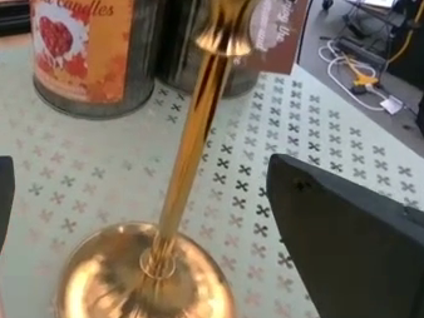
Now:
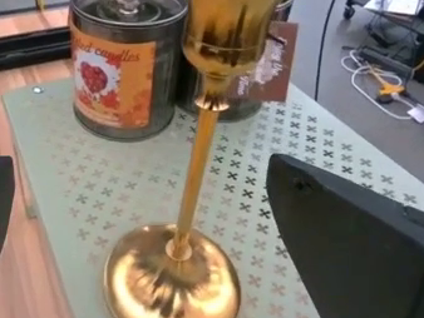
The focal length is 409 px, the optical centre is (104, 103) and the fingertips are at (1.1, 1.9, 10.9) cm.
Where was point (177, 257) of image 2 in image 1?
[155, 274]
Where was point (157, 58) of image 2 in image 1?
[136, 13]
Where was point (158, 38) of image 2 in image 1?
out of view
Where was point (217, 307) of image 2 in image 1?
out of view
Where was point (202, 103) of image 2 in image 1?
[211, 37]
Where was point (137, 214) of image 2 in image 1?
[104, 210]
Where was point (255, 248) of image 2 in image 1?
[252, 255]
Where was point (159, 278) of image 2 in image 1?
[129, 302]
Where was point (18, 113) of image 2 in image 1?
out of view
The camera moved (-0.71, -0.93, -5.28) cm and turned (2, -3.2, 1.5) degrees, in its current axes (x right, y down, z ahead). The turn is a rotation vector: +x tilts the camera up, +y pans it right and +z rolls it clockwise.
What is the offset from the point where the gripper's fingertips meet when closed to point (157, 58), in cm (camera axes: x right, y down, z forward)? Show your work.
In image 1: (136, 13)
Lens distortion: small
Without the rotation = (136, 13) rotated by (-2, 3.2, -1.5) degrees = (157, 26)
Shift in y = 26 - 58 = -32 px
Pixels from centre = 26 - 103 = -77 px
Depth = (focal length * move down - pixels from centre * move ahead) / shift = (409 * (-0.93) - (-77) * (-5.28)) / (-32) = (-380.37 - 406.56) / (-32) = -786.93 / (-32) = 24.6 cm
Right of the camera = (x - centre x) * depth / focal length = (157 - 104) * 24.6 / 409 = 3.2 cm
Down from the camera = (y - centre y) * depth / focal length = (58 - 103) * 24.6 / 409 = -2.7 cm
Offset = (right, down, depth) - fingertips = (3.2, -2.7, 24.6) - (1.1, 1.9, 10.9) = (2.1, -4.6, 13.7) cm
Would closing now pinch that exact spot? no
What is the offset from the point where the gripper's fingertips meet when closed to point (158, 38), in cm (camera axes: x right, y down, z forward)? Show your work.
In image 1: out of view, so can't triangulate
Depth by eye: about 24.2 cm
Right of the camera = (x - centre x) * depth / focal length = (158 - 104) * 24.2 / 409 = 3.2 cm
Down from the camera = (y - centre y) * depth / focal length = (38 - 103) * 24.2 / 409 = -3.8 cm
Offset = (right, down, depth) - fingertips = (3.2, -3.8, 24.2) - (1.1, 1.9, 10.9) = (2.1, -5.7, 13.3) cm
Would closing now pinch that exact spot? no
